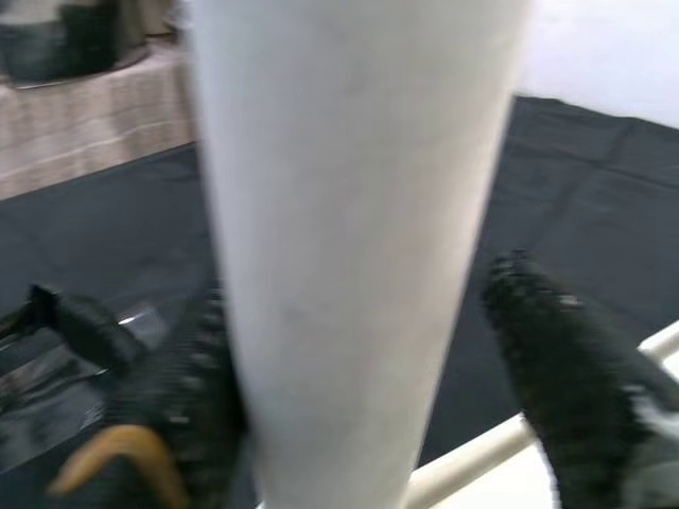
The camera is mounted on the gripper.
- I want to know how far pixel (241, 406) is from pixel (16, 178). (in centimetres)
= 73
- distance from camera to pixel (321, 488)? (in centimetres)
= 8
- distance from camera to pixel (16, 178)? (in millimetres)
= 626
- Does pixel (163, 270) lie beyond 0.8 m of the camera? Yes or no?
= no
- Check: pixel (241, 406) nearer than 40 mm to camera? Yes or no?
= no
